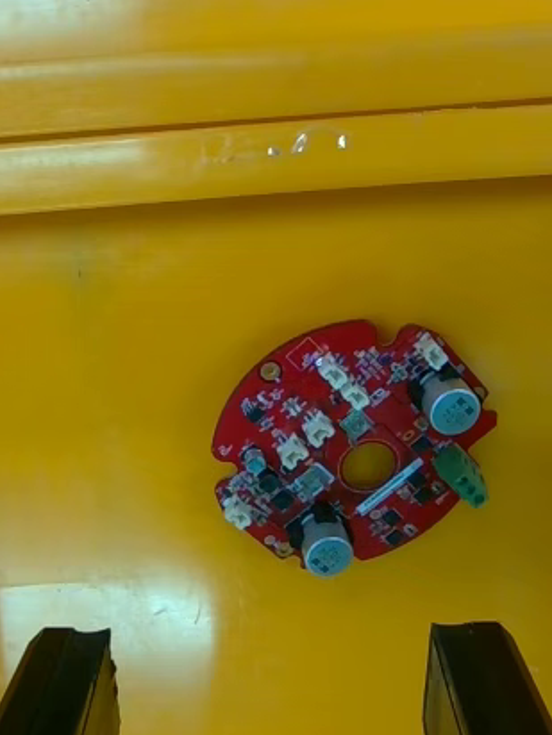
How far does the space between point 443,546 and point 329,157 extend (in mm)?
162

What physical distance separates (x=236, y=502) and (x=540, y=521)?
0.111 m

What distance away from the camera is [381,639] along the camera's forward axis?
271 millimetres

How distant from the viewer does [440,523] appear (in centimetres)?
25.4

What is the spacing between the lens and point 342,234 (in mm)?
217

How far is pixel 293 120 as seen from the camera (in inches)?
5.79

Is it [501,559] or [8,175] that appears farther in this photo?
[501,559]

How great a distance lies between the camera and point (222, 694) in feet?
0.908

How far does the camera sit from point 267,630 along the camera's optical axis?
267mm

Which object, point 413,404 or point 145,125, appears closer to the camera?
point 145,125

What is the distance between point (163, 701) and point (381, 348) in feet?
0.538

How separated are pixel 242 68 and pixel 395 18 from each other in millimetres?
78

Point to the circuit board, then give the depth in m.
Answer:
(356, 445), 0.233 m

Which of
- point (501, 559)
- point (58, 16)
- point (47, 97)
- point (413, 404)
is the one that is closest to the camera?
point (47, 97)

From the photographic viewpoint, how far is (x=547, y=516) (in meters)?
0.254

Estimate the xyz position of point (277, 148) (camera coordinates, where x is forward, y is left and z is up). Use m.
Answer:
(0.148, 0.000, 0.047)

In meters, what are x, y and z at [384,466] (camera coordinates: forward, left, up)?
(0.241, -0.037, -0.033)

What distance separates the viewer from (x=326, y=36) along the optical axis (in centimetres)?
19.8
